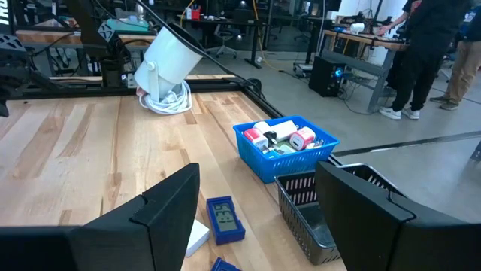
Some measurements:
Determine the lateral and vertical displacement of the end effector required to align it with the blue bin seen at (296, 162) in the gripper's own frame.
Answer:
It's 77 mm right and 117 mm down in the gripper's frame.
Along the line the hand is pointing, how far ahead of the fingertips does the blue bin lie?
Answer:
About 247 mm, forward only.
